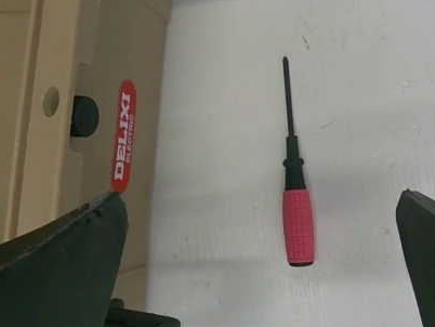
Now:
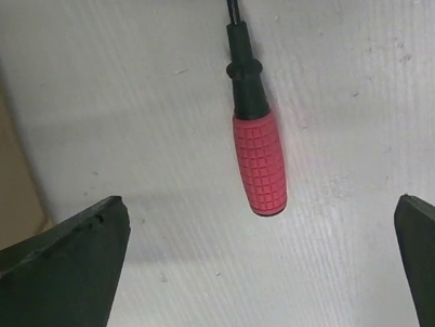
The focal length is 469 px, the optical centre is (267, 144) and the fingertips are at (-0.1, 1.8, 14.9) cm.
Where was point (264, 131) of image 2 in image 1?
[302, 197]
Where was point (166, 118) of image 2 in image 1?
[241, 201]
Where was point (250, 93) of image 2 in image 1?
[295, 174]
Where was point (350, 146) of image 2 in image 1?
[359, 227]
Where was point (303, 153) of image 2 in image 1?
[327, 231]
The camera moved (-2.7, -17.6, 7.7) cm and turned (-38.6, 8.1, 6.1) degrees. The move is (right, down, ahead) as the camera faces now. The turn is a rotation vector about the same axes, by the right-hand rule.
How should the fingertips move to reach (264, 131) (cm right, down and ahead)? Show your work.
Match in image 1: (302, 197)
Lens distortion: small
With the camera's turn undone = (302, 197) rotated by (38.6, -8.1, -6.1) degrees = (220, -152)
Shift in y = -152 - 131 = -283 px
Pixels from centre = -152 - 144 = -296 px
Depth = (focal length · move down - pixels from centre · move ahead) / shift = (469 · (-17.6) - (-296) · 7.7) / (-283) = (-8254.4 - (-2279.2)) / (-283) = -5975.2 / (-283) = 21.1 cm
Right of the camera = (x - centre x) · depth / focal length = (264 - 267) · 21.1 / 469 = -0.1 cm
Down from the camera = (y - centre y) · depth / focal length = (131 - 144) · 21.1 / 469 = -0.6 cm
Offset = (right, down, depth) - fingertips = (-0.1, -0.6, 21.1) - (-0.1, 1.8, 14.9) = (0.0, -2.4, 6.2) cm
If I closed now, would that point be between the fingertips? no
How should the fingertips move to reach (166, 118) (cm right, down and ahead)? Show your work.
Match in image 1: (241, 201)
Lens distortion: small
With the camera's turn undone = (241, 201) rotated by (38.6, -8.1, -6.1) degrees = (149, -140)
Shift in y = -140 - 118 = -258 px
Pixels from centre = -140 - 144 = -284 px
Depth = (focal length · move down - pixels from centre · move ahead) / shift = (469 · (-17.6) - (-284) · 7.7) / (-258) = (-8254.4 - (-2186.8)) / (-258) = -6067.6 / (-258) = 23.5 cm
Right of the camera = (x - centre x) · depth / focal length = (166 - 267) · 23.5 / 469 = -5.1 cm
Down from the camera = (y - centre y) · depth / focal length = (118 - 144) · 23.5 / 469 = -1.3 cm
Offset = (right, down, depth) - fingertips = (-5.1, -1.3, 23.5) - (-0.1, 1.8, 14.9) = (-5.0, -3.1, 8.6) cm
If I closed now, would that point be between the fingertips? no
